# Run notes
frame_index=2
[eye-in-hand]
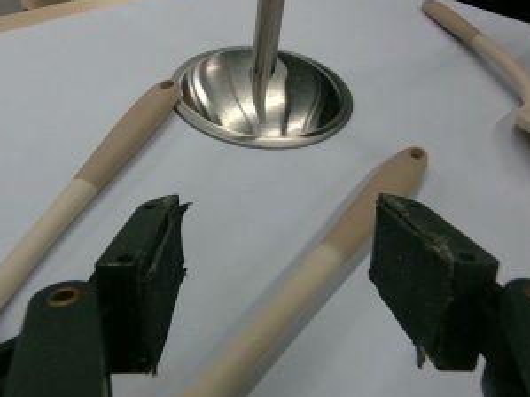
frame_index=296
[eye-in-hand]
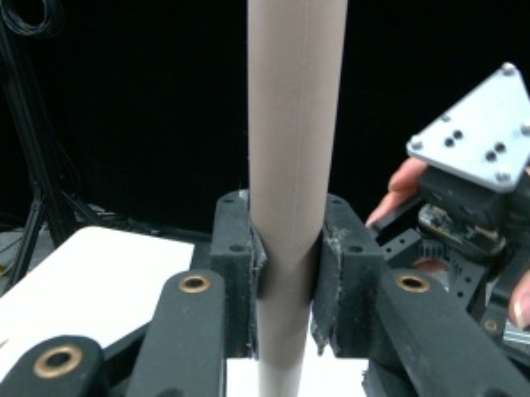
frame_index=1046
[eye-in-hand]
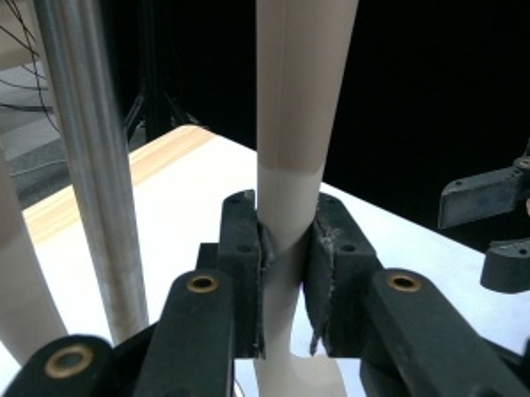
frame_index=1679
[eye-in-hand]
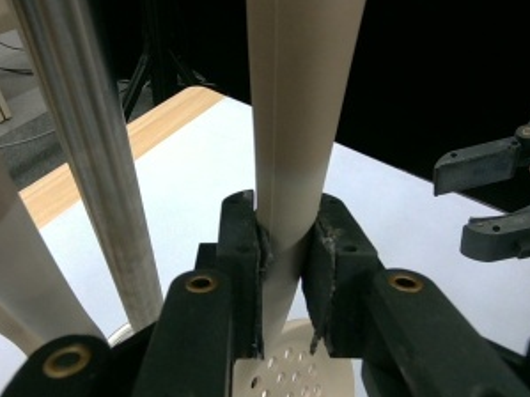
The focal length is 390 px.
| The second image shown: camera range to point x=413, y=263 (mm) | 249 |
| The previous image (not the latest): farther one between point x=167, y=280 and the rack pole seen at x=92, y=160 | point x=167, y=280 |
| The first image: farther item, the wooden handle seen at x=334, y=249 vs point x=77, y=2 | point x=77, y=2 |
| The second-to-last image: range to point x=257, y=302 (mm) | 77 |
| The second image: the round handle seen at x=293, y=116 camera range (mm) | 75 |
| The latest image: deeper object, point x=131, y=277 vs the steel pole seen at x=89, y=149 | point x=131, y=277 |
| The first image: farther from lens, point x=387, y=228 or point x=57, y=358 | point x=387, y=228 |
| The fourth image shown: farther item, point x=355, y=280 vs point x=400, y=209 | point x=400, y=209 |
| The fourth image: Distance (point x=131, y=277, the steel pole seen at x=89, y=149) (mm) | 59 |
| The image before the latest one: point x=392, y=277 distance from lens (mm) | 69 |
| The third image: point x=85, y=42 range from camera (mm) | 89 |
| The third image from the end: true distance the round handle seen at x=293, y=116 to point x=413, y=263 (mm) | 203 |
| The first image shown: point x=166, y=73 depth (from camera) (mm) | 317 |
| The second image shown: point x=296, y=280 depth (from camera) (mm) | 95 |
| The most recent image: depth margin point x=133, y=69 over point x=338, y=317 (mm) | 1421 |
